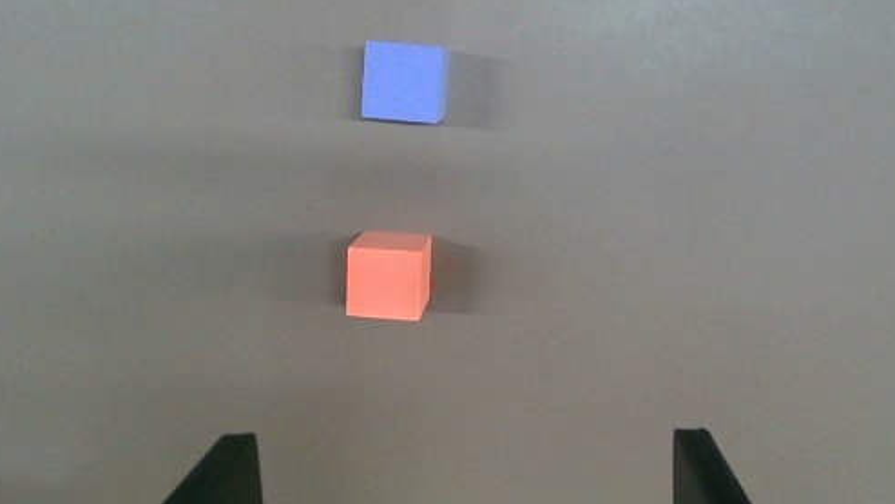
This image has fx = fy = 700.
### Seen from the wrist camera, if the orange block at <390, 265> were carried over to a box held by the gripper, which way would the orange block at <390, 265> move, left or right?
right

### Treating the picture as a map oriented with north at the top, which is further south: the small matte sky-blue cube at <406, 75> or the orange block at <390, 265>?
the orange block

